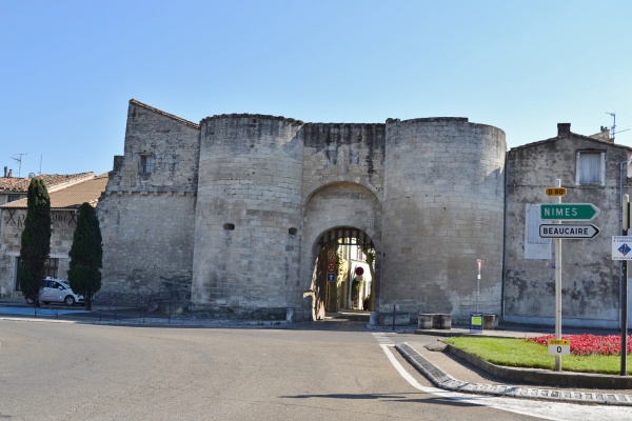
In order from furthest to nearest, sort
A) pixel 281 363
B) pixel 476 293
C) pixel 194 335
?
pixel 476 293
pixel 194 335
pixel 281 363

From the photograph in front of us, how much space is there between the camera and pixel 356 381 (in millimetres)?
11344

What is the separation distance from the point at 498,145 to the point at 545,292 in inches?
251

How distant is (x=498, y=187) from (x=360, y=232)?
6423mm

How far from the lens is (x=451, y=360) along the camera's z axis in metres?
14.3

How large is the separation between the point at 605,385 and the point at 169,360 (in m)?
7.69

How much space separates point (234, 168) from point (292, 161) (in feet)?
8.35

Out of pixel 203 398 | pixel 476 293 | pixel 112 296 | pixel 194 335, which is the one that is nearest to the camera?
pixel 203 398

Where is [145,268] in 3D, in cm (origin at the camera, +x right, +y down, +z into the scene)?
(-821, 282, 3394)

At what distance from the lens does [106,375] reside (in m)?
11.2

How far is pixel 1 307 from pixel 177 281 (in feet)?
25.4

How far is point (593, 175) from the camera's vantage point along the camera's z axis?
29.5 m

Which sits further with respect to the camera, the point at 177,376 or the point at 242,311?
the point at 242,311

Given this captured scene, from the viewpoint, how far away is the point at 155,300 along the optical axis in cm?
3350

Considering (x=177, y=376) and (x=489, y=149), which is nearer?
(x=177, y=376)

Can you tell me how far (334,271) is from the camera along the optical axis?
121 ft

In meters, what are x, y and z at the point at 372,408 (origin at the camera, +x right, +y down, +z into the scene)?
(0.71, 2.51, 8.88)

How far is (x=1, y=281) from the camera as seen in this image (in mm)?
37344

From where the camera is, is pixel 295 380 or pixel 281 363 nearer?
pixel 295 380

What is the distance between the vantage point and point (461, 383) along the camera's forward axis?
10828 millimetres

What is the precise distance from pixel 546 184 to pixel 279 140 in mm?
11476

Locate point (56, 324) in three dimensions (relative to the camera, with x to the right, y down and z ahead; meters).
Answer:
(-8.57, 3.77, 23.22)

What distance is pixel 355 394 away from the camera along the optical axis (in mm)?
10023
